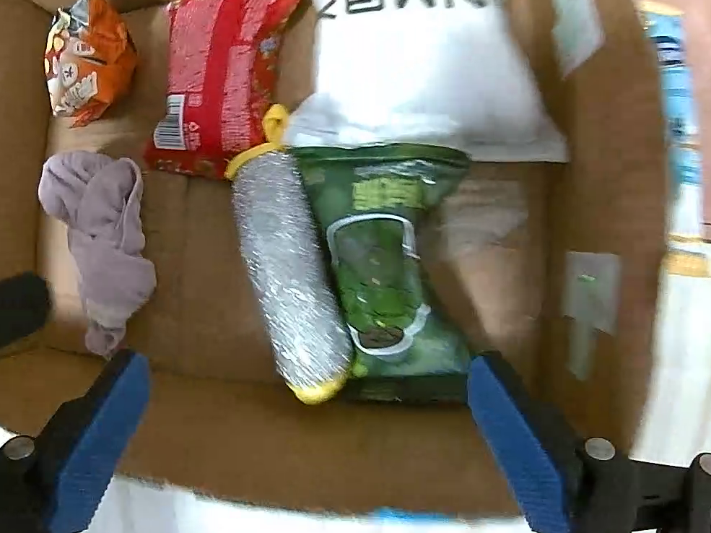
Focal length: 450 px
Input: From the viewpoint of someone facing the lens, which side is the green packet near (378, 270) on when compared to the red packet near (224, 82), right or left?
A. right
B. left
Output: B
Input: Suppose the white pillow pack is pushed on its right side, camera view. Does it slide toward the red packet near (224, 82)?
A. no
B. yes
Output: B
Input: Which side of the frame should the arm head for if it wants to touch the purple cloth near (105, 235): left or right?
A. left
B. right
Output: A
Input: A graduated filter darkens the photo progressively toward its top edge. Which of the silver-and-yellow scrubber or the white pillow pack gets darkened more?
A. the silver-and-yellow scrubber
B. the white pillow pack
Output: B
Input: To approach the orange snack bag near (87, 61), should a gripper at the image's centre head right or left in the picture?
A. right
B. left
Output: B
